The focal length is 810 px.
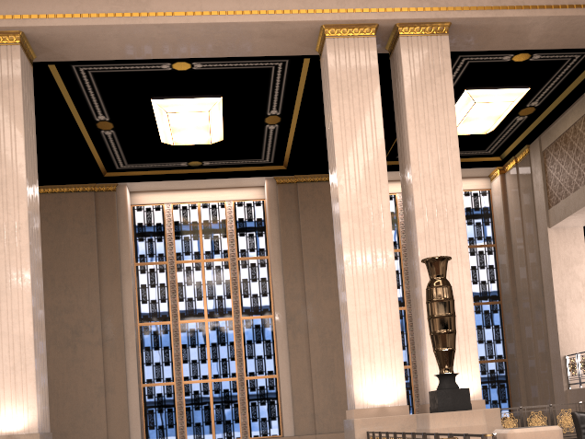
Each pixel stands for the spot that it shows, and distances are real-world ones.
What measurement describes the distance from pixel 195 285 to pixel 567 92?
858 cm

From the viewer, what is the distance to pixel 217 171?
17854 mm

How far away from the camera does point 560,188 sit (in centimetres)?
1583

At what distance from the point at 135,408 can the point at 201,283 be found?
124 inches

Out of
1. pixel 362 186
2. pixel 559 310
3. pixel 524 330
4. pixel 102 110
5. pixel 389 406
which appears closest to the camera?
pixel 389 406

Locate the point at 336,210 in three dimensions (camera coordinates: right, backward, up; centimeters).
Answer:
(61, -1140, 12)

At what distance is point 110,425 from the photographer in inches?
652

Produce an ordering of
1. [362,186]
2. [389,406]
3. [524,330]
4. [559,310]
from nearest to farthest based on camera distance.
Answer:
1. [389,406]
2. [362,186]
3. [559,310]
4. [524,330]

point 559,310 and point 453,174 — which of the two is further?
point 559,310

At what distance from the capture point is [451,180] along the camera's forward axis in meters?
11.3

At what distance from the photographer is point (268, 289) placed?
1817cm

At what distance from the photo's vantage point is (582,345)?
15.7 meters

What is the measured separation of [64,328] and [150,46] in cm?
739

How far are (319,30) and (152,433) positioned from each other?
9598 mm

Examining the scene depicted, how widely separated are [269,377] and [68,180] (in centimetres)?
595

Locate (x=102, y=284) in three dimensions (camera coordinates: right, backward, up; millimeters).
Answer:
(-4019, -17297, -1387)

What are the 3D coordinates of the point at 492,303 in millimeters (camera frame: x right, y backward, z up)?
(4604, -18465, -1904)

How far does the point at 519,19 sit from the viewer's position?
1189 cm

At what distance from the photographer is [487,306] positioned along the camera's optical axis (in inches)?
726

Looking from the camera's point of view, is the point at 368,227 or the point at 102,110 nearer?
the point at 368,227

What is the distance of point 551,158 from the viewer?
1627cm

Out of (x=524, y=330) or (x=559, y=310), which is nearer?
(x=559, y=310)

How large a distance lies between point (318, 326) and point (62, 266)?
18.3ft
